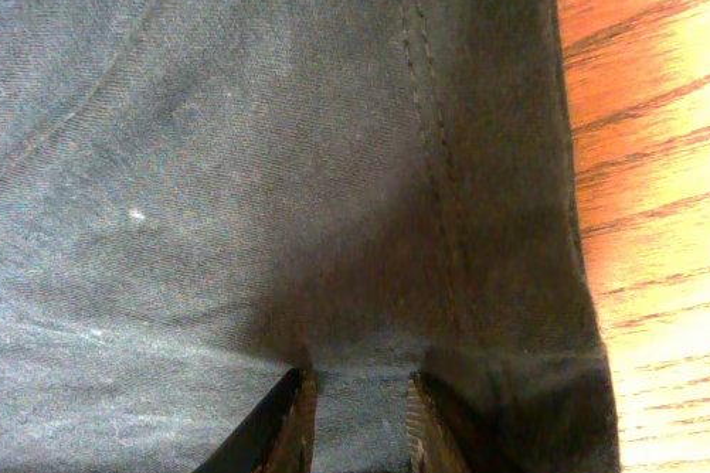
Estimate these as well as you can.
Measured from the fingertips, the fabric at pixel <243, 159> is 0.053 m away.
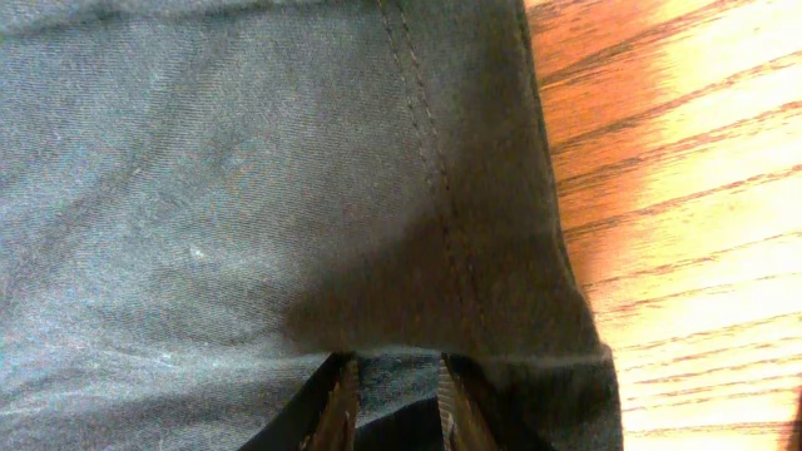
Measured from the fingertips, the fabric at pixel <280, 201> is 0.047 m away.
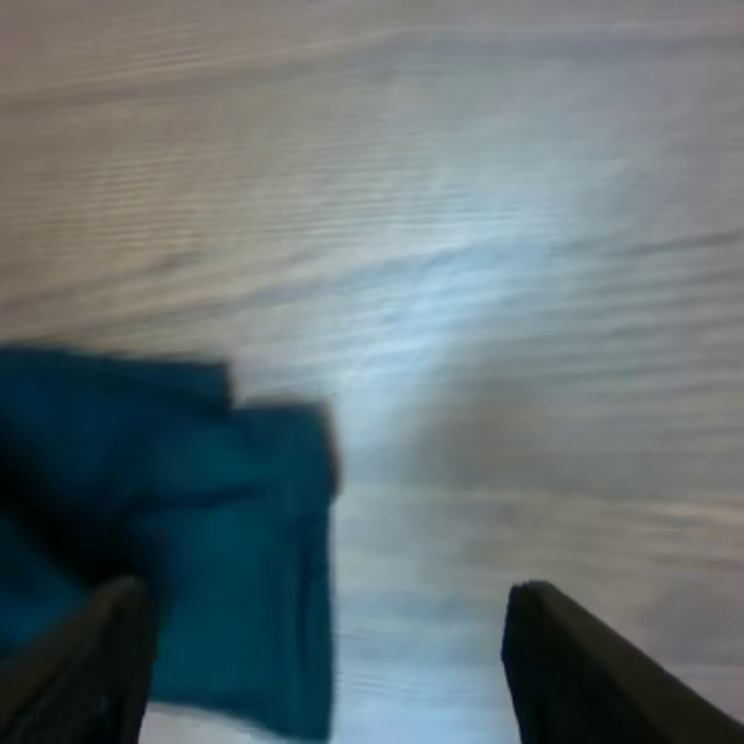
Measured from the fingertips, the fabric at pixel <9, 447> is 0.318 m away.
